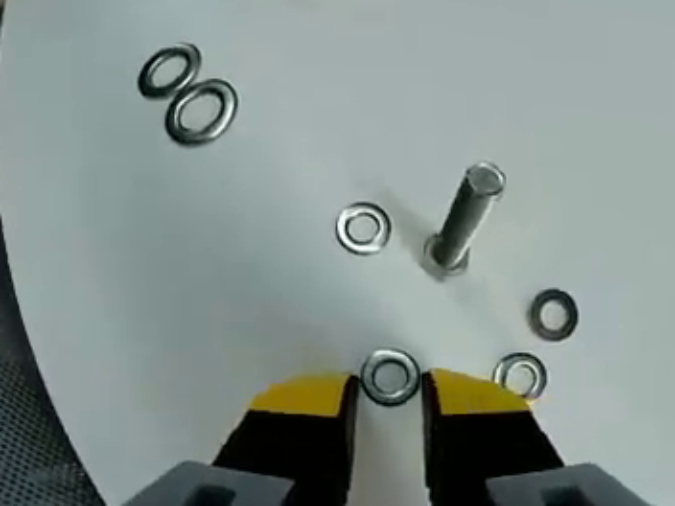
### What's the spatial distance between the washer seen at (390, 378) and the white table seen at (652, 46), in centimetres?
Just about 22.8cm.

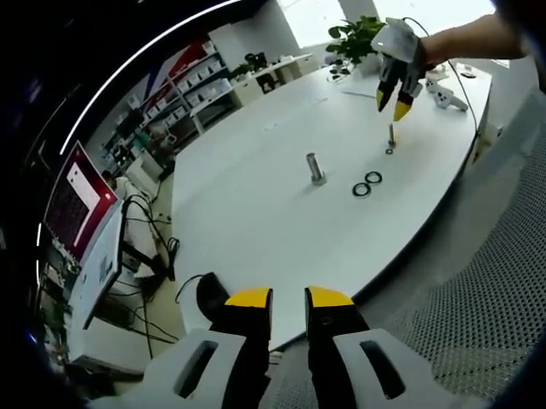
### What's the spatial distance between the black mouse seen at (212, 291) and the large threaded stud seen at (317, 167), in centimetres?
Just about 30.3cm.

